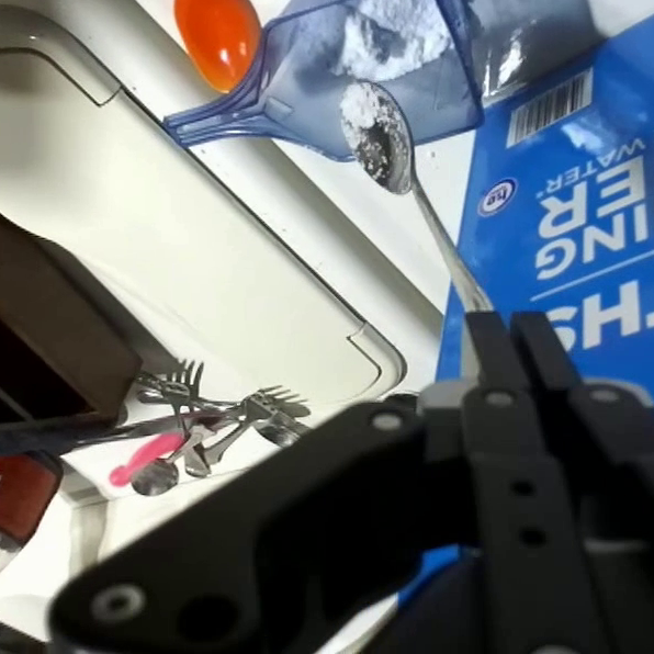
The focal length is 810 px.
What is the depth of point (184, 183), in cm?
43.6
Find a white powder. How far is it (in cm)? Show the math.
Pixel: (397, 37)
Edges: (340, 52), (441, 13)
Span in the image = sqrt((441 - 340)^2 + (52 - 13)^2) = 108 px
Actual span: about 3.9 cm
Distance = focal length * actual span / span in the image = 810 * 3.9 / 108 = 29.2 cm
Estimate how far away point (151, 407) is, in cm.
63.1
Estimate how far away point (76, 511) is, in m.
0.794
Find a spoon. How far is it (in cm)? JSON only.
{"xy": [373, 117], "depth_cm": 26.5}
